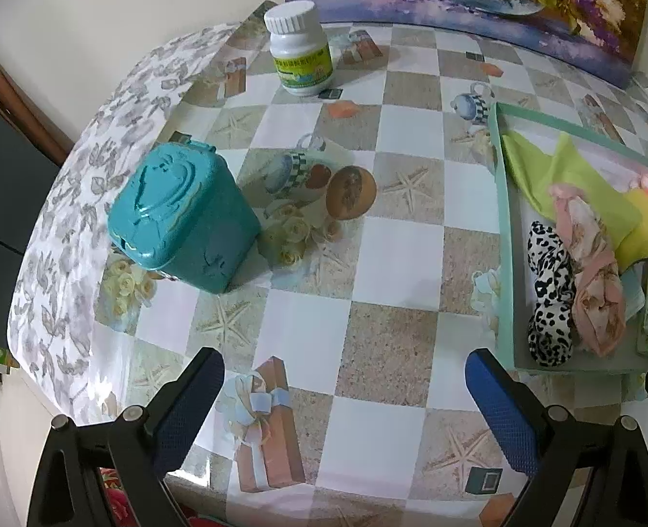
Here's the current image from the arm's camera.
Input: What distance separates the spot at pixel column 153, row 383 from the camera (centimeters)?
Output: I'd say 20.8 cm.
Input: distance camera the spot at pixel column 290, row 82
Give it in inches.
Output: Roughly 10.6 in from the viewpoint.
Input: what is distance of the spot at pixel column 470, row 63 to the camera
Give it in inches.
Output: Close to 10.8 in.
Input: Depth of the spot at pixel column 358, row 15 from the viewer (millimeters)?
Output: 331 mm, roughly.
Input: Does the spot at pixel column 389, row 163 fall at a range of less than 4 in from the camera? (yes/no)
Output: No.
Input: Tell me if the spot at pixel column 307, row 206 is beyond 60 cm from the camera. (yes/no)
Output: No.
